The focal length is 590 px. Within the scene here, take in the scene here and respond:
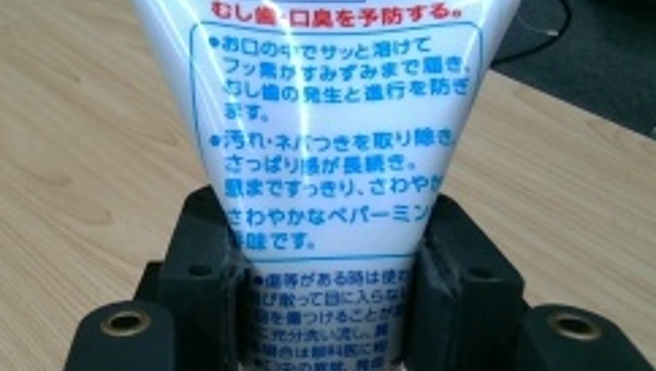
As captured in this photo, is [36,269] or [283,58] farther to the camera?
[36,269]

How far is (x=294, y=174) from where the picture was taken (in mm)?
83

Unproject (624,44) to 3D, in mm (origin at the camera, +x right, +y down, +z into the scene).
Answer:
(705, -336, 1501)

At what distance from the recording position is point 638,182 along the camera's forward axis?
0.326m

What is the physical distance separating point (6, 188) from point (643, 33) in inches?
62.10

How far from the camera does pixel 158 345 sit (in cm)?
6.5

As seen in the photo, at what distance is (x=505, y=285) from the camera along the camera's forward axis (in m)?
0.076

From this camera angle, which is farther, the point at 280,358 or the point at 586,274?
the point at 586,274

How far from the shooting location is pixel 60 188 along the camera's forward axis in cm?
31.9

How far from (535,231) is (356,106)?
24.3cm

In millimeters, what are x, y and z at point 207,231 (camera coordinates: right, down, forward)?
(-18, 7, 84)

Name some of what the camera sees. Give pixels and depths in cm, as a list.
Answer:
- tube [332,90]: 8.2 cm

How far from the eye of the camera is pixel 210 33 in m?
0.079

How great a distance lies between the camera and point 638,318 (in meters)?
0.271

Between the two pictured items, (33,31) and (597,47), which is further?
(597,47)

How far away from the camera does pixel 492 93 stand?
0.375 metres

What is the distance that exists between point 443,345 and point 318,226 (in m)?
0.023

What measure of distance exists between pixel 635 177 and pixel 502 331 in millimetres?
288
